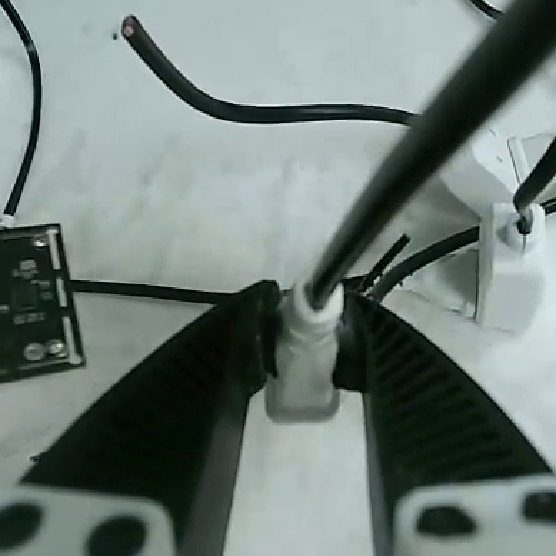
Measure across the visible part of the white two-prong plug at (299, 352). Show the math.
Physical size ≈ 1.2 cm
Opposite edges: (275, 352), (336, 354)
Size in pixels = sqrt((336 - 275)^2 + (354 - 352)^2) = 61 px
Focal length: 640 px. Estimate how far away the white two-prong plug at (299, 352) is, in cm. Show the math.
Depth = focal length * physical size / size in pixels = 640 * 1.2 / 61 = 12.6 cm
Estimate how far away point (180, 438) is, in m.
0.091
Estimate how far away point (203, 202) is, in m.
0.287
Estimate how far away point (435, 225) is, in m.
0.267
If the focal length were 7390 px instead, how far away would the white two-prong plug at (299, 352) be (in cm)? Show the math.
Depth = focal length * physical size / size in pixels = 7390 * 1.2 / 61 = 145.4 cm
